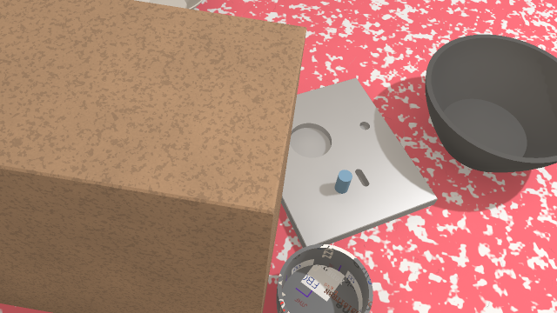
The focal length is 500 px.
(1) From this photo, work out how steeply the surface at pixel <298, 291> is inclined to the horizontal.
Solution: 0°
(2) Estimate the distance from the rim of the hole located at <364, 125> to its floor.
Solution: 0.5 cm
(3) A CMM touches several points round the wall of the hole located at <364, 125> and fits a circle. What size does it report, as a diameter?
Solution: 0.8 cm
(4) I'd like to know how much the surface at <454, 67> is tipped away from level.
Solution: 65°
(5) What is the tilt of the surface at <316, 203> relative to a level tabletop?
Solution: 0°
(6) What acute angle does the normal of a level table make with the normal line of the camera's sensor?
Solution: 34°
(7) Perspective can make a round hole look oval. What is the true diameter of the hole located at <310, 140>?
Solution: 3.4 cm
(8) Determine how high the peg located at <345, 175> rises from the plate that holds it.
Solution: 1.7 cm
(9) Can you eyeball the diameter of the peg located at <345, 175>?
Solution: 1.0 cm
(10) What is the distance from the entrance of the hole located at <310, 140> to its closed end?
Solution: 0.6 cm
